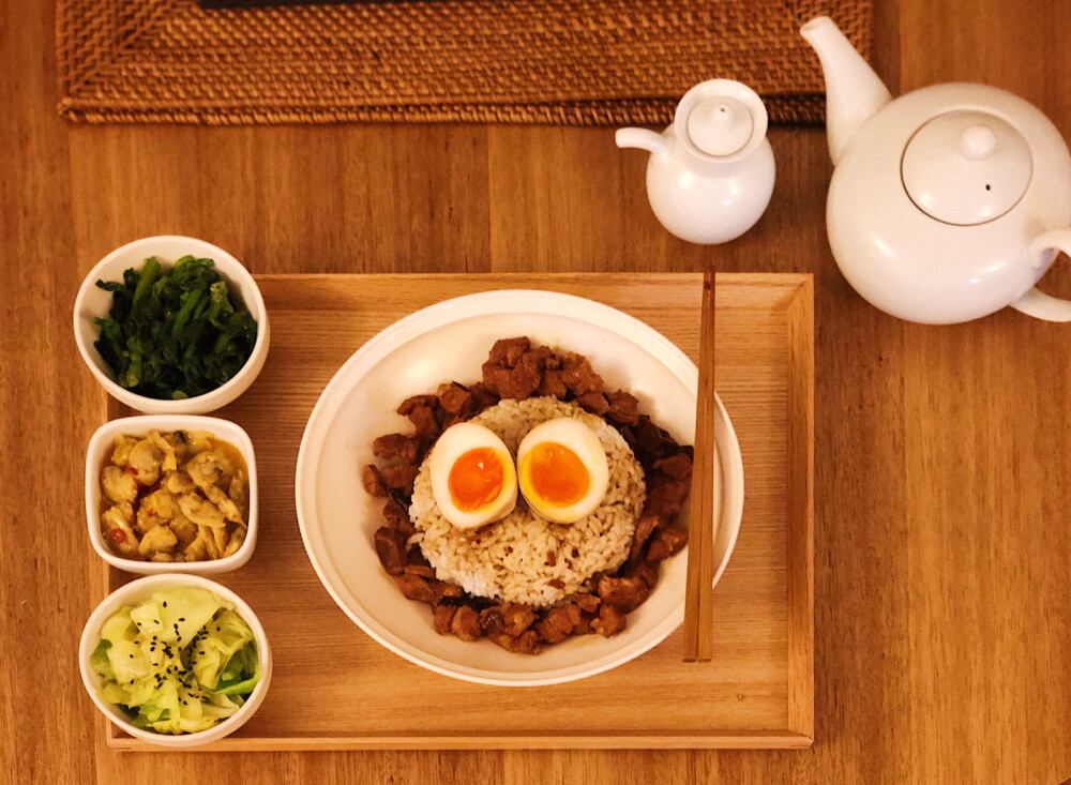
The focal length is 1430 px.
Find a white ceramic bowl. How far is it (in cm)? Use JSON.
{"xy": [462, 359], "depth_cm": 85.0}
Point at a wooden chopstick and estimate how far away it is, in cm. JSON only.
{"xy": [703, 494], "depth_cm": 76.1}
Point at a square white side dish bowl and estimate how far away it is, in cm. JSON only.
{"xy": [163, 425], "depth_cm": 80.2}
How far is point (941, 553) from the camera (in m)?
0.868
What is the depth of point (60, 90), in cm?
90.8
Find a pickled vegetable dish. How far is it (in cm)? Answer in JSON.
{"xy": [177, 661], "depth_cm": 78.1}
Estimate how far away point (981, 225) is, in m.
0.779
